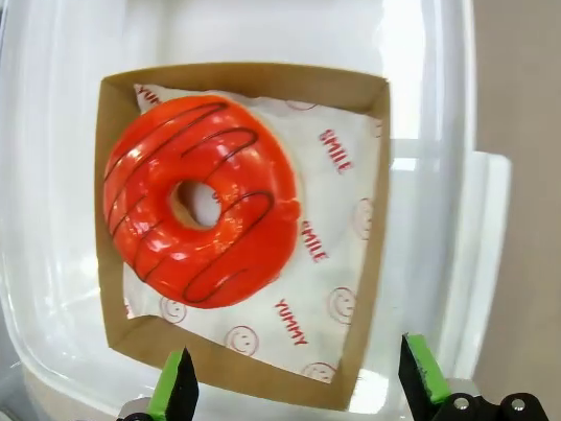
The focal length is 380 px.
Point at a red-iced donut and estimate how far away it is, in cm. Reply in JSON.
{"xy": [203, 139], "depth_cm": 14.0}
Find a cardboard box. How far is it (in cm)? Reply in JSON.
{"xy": [147, 337], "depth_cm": 19.5}
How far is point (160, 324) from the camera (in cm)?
20.3
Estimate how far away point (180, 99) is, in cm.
14.7
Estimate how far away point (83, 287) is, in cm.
22.1
